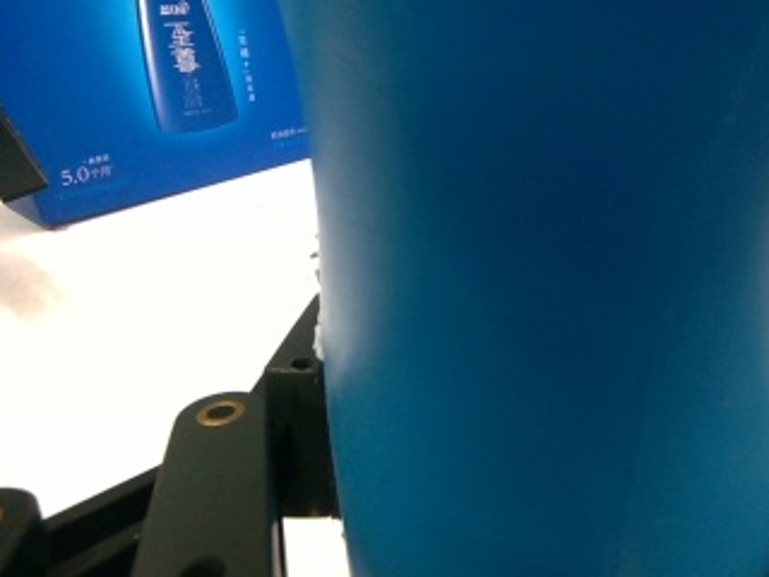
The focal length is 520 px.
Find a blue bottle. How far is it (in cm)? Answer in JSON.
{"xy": [186, 66], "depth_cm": 39.6}
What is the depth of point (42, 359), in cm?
22.3
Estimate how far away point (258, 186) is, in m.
0.434
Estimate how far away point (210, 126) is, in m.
0.425
